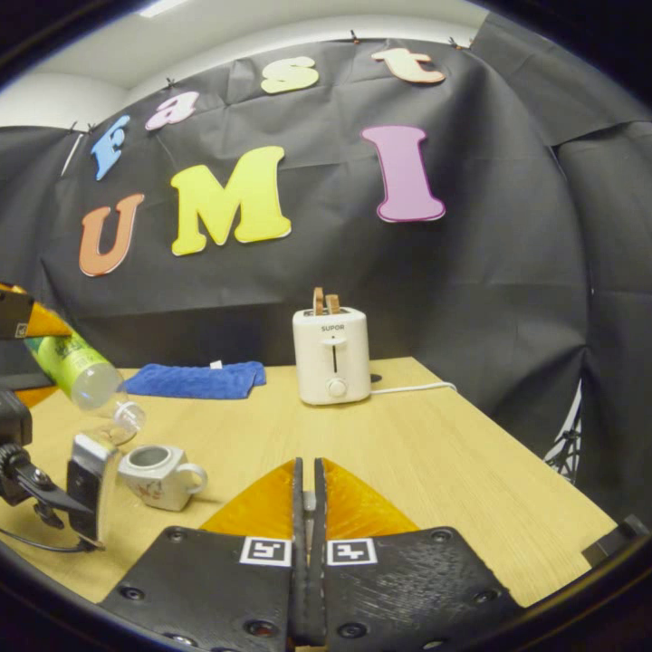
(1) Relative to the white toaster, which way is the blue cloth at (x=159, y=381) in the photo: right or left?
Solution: Left.
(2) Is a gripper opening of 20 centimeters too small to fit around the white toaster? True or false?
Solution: False.
